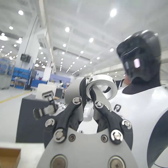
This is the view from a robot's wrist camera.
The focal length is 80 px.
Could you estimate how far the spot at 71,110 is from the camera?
It's roughly 0.083 m from the lens.
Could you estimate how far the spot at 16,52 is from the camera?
It's roughly 6.649 m from the lens.
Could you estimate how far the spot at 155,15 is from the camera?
It's roughly 3.568 m from the lens.
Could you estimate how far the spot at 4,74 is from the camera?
It's roughly 4.512 m from the lens.
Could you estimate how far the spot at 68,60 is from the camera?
It's roughly 9.102 m from the lens.
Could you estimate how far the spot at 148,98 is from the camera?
It's roughly 0.261 m from the lens.
